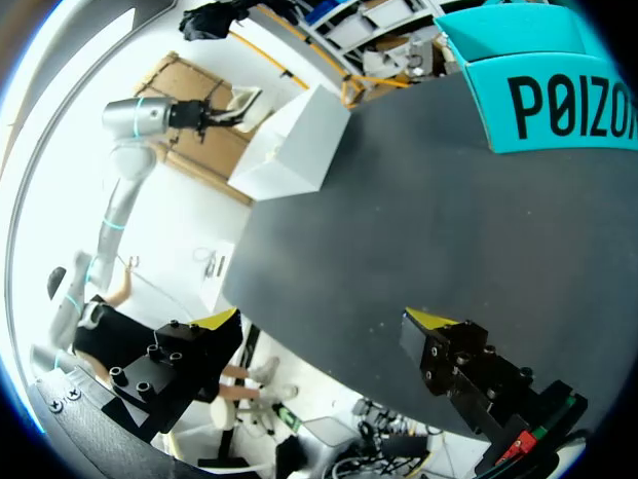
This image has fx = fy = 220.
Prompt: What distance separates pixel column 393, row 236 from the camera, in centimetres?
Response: 32.3 cm

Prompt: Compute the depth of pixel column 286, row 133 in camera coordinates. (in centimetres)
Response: 78.5 cm

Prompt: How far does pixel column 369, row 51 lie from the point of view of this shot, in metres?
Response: 1.672 m

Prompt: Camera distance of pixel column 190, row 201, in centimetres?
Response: 135.0 cm

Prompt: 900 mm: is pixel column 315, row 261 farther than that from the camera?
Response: no

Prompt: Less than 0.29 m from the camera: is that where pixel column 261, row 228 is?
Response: no

